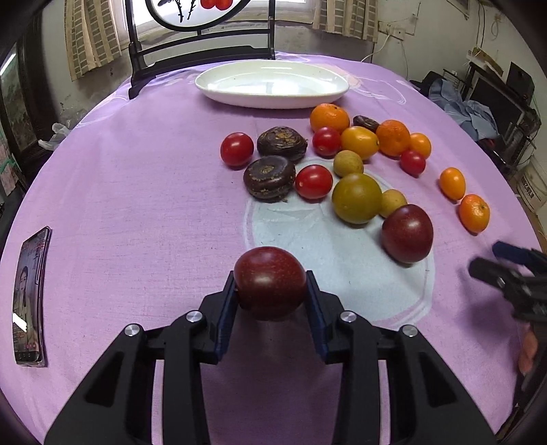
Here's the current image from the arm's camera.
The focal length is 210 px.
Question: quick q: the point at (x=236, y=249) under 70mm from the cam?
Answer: No.

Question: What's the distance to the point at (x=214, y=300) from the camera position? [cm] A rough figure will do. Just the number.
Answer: 9

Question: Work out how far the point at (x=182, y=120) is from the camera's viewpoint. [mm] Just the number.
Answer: 246

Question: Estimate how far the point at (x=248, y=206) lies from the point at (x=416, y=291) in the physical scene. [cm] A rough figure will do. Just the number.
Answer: 15

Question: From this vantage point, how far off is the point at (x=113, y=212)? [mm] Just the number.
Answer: 157

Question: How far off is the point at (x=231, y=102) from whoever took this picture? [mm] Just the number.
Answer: 235

